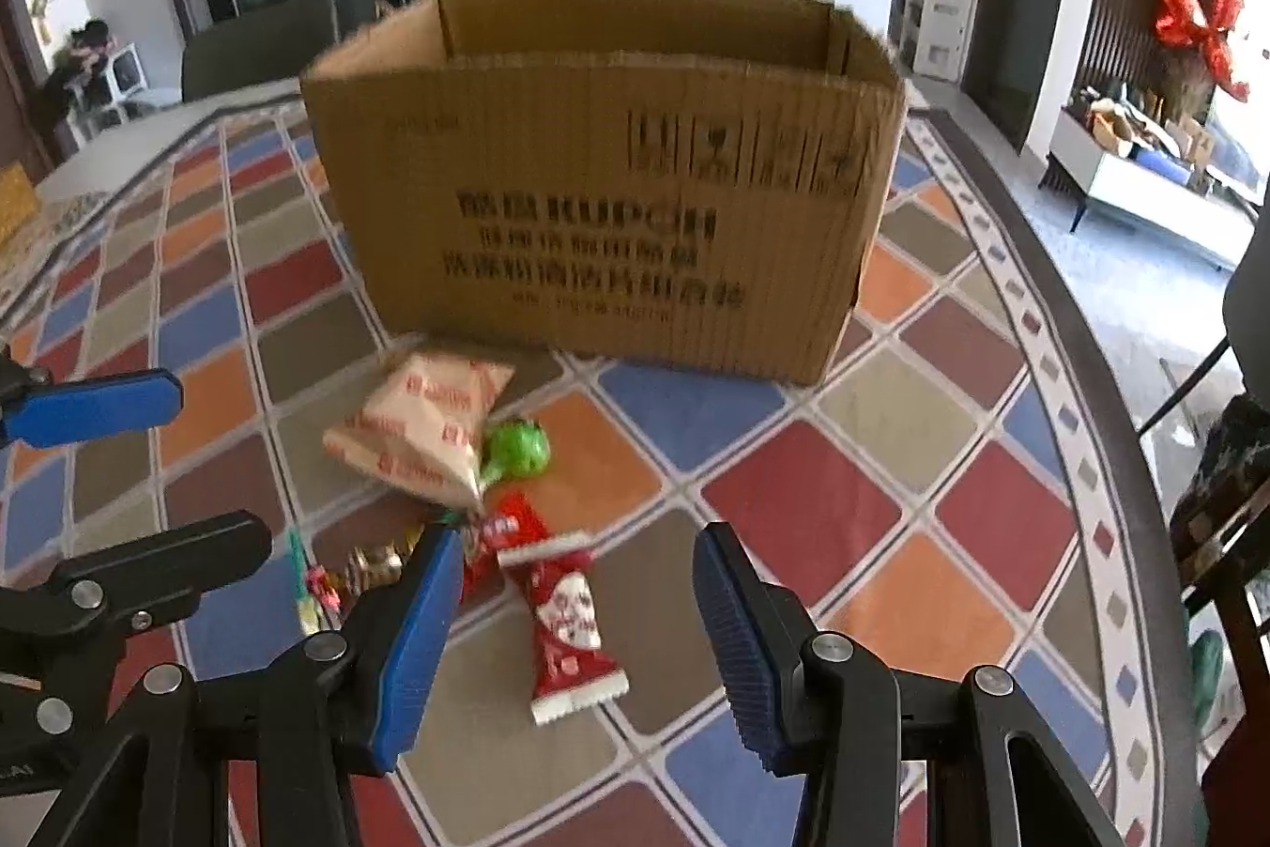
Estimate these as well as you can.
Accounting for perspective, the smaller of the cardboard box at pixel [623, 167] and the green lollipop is the green lollipop.
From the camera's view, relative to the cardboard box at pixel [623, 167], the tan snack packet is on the left.
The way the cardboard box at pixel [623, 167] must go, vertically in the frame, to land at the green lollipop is down.
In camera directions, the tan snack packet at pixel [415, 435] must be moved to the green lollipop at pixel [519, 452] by 4.0 cm to the right, 0.7 cm down and 0.8 cm forward.
